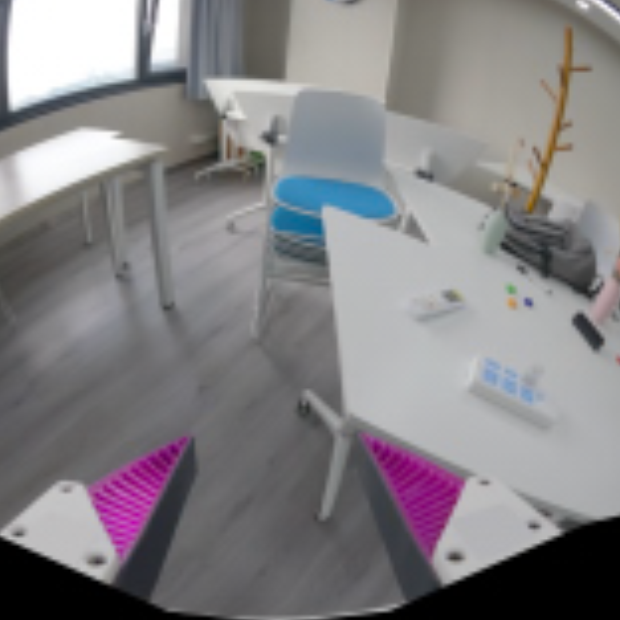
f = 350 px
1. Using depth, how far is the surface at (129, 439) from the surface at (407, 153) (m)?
2.05 metres.
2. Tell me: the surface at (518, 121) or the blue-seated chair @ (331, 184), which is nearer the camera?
The blue-seated chair @ (331, 184).
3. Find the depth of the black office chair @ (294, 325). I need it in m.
No black office chair in view, so I can't say.
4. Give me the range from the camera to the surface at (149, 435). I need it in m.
1.25 metres.
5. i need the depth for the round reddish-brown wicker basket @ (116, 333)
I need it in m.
No round reddish-brown wicker basket in view, so I can't say.
